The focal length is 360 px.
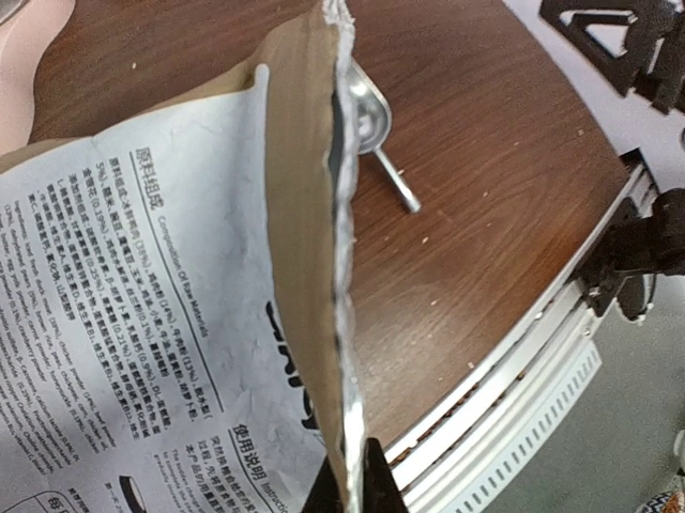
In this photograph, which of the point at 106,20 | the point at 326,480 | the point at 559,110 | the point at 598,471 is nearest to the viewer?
the point at 326,480

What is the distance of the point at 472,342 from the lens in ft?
1.013

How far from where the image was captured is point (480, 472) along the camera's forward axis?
290 millimetres

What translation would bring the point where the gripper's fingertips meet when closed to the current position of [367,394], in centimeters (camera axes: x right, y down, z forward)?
(1.2, 4.9, 18.3)

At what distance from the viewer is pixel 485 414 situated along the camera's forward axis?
30.1 cm

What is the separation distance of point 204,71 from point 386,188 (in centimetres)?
20.1

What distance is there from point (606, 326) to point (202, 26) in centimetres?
56.1

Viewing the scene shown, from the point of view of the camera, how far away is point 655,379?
387mm

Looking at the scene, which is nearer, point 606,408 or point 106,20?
point 106,20

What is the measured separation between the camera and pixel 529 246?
1.130 ft

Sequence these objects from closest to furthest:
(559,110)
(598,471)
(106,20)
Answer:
(106,20), (598,471), (559,110)

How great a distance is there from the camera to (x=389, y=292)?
295 millimetres

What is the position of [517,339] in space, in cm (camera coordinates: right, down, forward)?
(16.1, 7.1, 32.3)

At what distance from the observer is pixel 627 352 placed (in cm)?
37.1

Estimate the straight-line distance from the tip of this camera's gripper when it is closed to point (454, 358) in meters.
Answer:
0.228

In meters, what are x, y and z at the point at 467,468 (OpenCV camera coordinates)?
(0.107, 0.187, 0.288)

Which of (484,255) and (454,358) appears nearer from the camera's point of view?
(454,358)

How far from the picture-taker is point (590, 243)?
0.375m

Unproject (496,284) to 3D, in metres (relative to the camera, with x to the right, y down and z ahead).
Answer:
(0.137, 0.017, 0.325)

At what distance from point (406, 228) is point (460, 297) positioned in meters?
0.079

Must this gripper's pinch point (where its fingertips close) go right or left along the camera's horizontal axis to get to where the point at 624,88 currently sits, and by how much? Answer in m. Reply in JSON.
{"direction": "right", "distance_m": 0.154}

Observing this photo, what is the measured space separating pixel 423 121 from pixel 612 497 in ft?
1.781

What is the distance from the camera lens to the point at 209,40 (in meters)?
0.286

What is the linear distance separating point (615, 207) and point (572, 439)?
1.014 feet

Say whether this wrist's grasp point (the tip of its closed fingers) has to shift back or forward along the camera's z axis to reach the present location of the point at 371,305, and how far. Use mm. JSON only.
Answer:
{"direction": "forward", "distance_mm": 196}

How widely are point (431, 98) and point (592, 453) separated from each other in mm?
453

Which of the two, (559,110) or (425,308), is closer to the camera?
(425,308)
